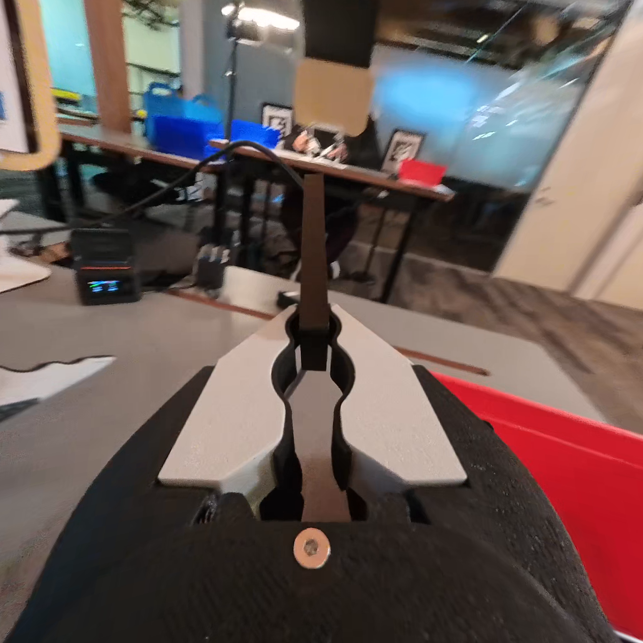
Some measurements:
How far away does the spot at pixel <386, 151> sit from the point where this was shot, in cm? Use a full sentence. From where the picture was taken, the spot at pixel <386, 151> is about 240.1 centimeters away.
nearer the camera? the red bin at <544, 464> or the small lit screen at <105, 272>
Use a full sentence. From the camera's viewpoint, the closer of the red bin at <544, 464> and the small lit screen at <105, 272> is the red bin.
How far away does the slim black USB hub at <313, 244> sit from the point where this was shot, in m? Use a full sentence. The slim black USB hub at <313, 244> has a depth from the camera of 0.137 meters.
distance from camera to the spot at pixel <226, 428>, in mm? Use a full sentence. In camera coordinates, the spot at pixel <226, 428> has a depth of 74 millimeters.
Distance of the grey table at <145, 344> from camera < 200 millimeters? Nope.
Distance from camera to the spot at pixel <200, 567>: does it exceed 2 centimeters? Yep.
